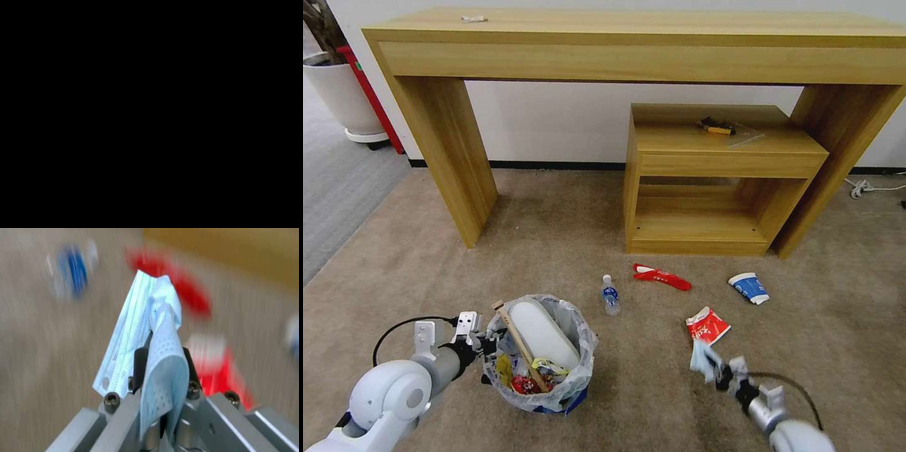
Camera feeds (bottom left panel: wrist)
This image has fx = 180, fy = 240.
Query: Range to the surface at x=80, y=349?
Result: The camera is 41 cm from the surface at x=80, y=349.
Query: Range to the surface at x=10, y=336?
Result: The camera is 40 cm from the surface at x=10, y=336.
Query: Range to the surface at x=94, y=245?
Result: The camera is 62 cm from the surface at x=94, y=245.
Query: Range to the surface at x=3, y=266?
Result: The camera is 51 cm from the surface at x=3, y=266.
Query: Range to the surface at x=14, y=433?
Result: The camera is 30 cm from the surface at x=14, y=433.
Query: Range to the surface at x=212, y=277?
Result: The camera is 54 cm from the surface at x=212, y=277.
